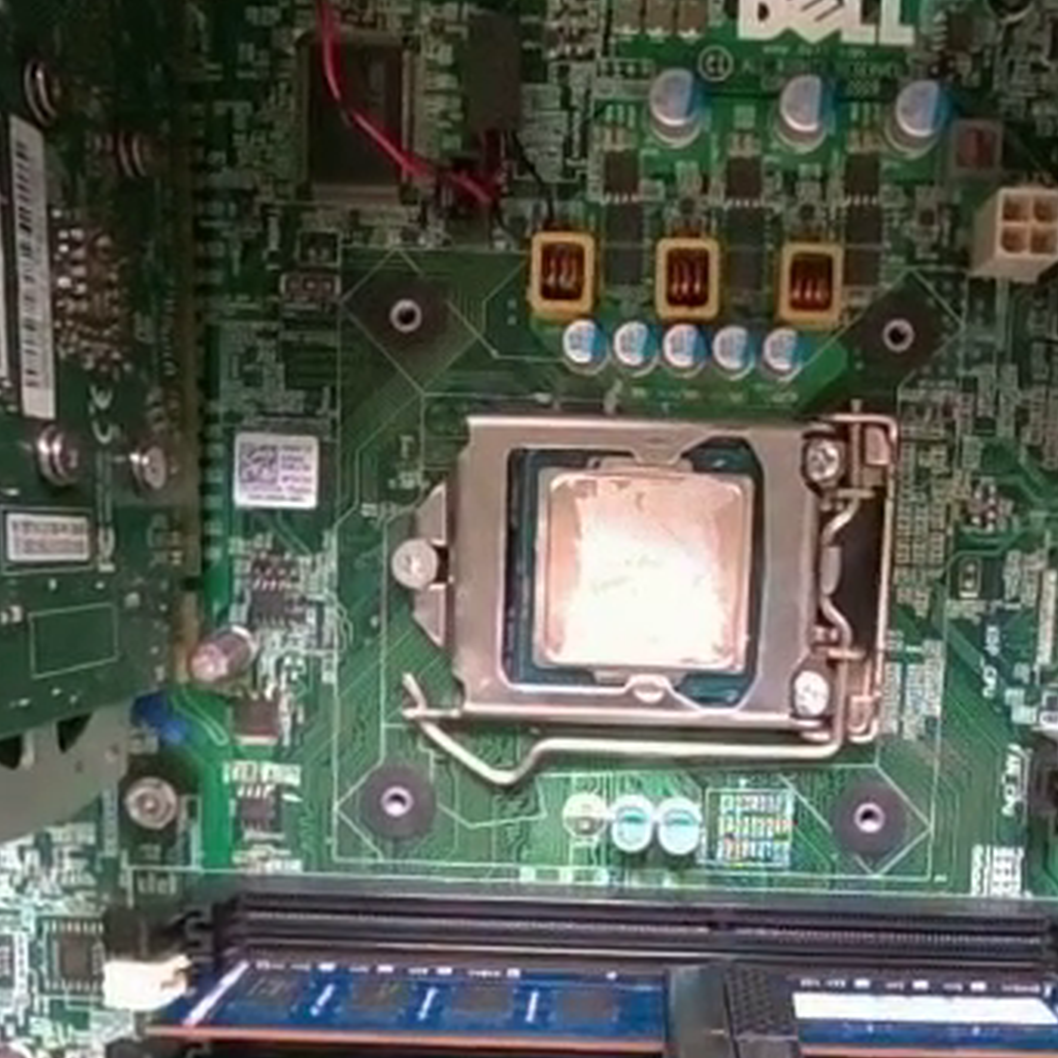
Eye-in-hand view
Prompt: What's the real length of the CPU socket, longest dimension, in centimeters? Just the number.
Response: 7.3

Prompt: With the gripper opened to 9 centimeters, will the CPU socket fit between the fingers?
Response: yes

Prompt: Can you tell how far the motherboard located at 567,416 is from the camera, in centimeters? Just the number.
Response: 18.3

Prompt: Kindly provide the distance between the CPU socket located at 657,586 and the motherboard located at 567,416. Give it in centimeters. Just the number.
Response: 2.9

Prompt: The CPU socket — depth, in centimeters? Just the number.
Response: 18.6

